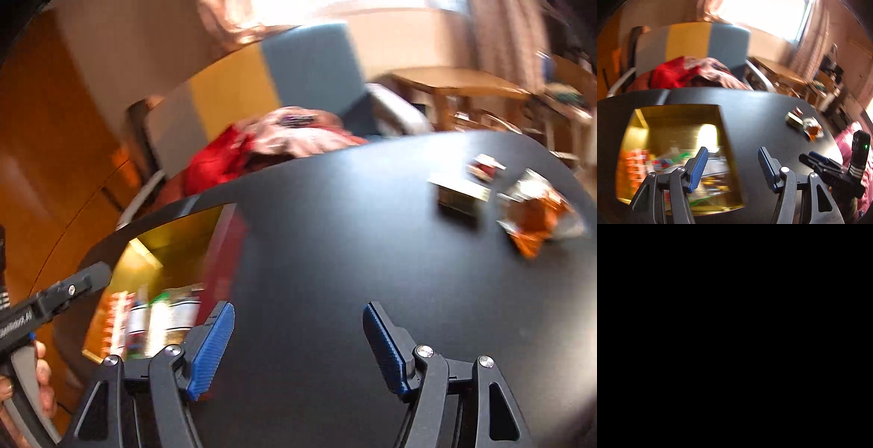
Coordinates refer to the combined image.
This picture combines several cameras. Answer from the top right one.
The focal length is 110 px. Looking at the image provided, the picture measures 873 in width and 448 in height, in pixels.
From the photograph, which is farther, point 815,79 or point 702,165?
point 815,79

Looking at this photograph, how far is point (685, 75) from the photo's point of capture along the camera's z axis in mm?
547

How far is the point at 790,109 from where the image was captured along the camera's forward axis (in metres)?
0.495

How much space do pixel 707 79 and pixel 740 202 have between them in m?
0.578

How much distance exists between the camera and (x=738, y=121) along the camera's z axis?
1.180ft

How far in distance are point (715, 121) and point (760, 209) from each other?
0.286 m

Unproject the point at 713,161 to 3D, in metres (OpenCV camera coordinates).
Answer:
(-0.043, 0.092, 0.223)

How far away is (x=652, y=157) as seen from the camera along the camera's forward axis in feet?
0.665

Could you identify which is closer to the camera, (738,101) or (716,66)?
(738,101)

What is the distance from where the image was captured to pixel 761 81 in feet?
2.293

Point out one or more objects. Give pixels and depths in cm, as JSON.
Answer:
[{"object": "chair", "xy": [707, 50], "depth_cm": 74.6}, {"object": "box", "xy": [794, 119], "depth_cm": 39.2}, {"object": "black table", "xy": [752, 120], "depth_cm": 37.7}, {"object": "gold-lined container", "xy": [679, 124], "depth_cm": 29.4}]

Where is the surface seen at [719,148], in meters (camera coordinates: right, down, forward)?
(-0.035, 0.075, 0.272)

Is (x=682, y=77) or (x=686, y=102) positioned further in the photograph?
(x=682, y=77)

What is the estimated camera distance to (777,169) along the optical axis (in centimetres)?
7.8

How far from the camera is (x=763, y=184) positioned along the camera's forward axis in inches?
8.94

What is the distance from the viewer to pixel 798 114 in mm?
469

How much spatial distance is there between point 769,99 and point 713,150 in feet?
1.278

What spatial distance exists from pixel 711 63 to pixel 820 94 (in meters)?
1.599
